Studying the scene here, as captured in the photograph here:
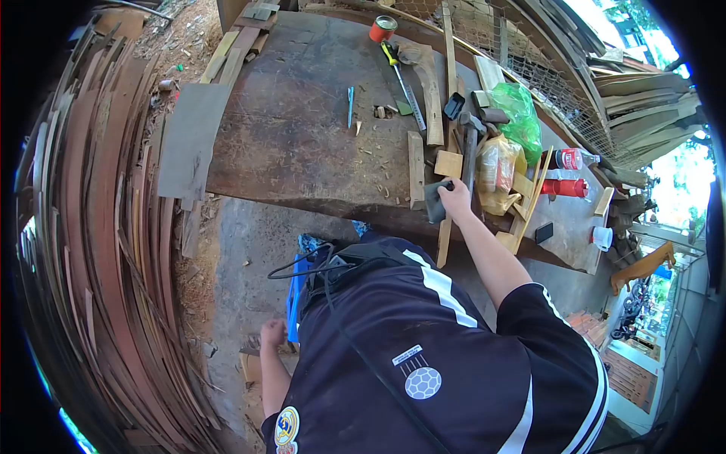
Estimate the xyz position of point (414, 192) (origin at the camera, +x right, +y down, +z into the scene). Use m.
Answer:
(0.142, -0.127, 0.685)

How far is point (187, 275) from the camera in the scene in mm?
1267

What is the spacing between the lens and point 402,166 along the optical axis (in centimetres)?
68.3

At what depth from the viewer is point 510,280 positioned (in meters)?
0.366

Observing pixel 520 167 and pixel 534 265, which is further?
pixel 534 265

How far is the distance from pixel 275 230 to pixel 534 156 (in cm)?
141.2

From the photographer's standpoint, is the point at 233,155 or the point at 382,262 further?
the point at 233,155

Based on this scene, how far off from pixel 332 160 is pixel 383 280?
406 millimetres

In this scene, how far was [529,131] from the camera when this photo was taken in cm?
66.8

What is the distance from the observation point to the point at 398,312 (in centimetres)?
33.0

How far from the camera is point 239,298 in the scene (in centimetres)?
134.0

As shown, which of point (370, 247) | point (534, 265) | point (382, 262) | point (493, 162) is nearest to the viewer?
point (382, 262)

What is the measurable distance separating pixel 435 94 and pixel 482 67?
336 millimetres

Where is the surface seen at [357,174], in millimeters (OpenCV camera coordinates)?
(-28, -173, 660)

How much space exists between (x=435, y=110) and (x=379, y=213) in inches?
14.93

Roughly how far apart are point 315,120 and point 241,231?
0.980 metres

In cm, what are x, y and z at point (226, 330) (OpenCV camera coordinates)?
(-100.8, 68.4, 133.9)

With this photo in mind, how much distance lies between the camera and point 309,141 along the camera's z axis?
0.613 meters

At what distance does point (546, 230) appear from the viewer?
91.2 centimetres

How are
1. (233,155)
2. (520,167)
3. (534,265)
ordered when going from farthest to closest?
(534,265) > (520,167) > (233,155)

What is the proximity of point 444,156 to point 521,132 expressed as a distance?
1.258 feet

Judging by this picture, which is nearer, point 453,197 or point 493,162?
point 453,197

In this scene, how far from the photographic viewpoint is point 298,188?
626 millimetres
